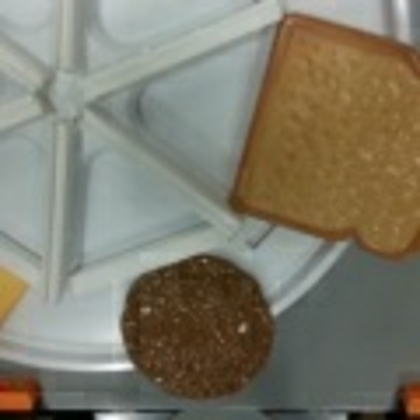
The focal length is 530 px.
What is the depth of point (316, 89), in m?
0.203
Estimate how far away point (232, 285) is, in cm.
24.8
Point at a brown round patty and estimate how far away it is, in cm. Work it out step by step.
Location: (197, 327)
Endpoints: (129, 353), (268, 307)
Size in pixels = sqrt((268 - 129)^2 + (353 - 307)^2) = 146 px
Actual size: about 7.2 cm
Depth = focal length * actual size / size in pixels = 530 * 7.2 / 146 = 26.1 cm
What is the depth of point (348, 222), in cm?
22.1
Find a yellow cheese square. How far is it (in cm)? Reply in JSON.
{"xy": [12, 288], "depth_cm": 24.9}
